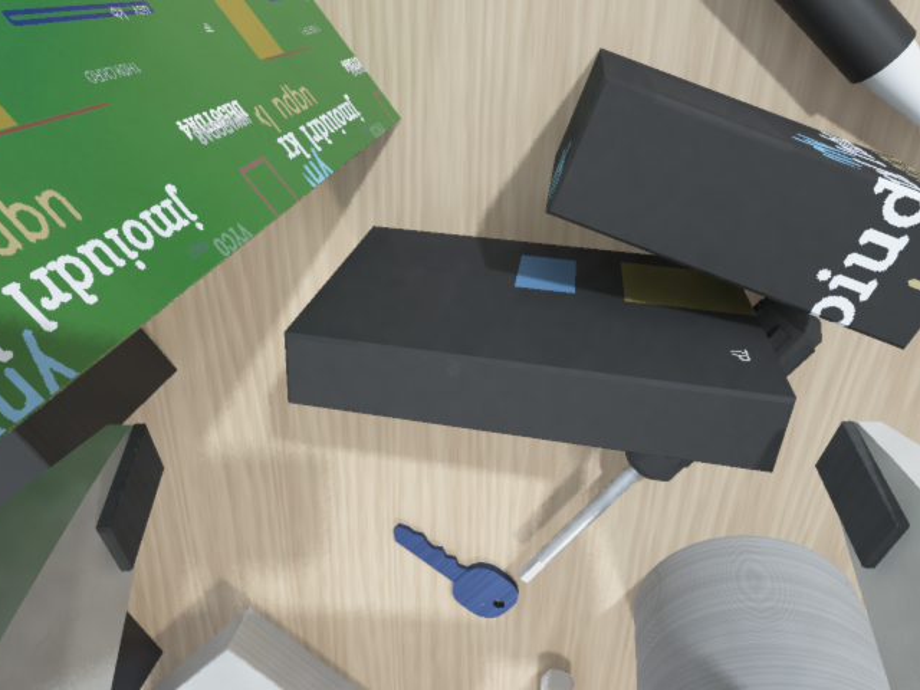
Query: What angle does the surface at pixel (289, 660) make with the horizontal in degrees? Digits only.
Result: 90
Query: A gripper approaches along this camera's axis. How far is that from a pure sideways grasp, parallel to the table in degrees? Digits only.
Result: 62
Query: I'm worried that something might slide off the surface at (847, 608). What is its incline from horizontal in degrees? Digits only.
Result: 88
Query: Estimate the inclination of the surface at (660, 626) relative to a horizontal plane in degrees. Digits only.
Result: 89
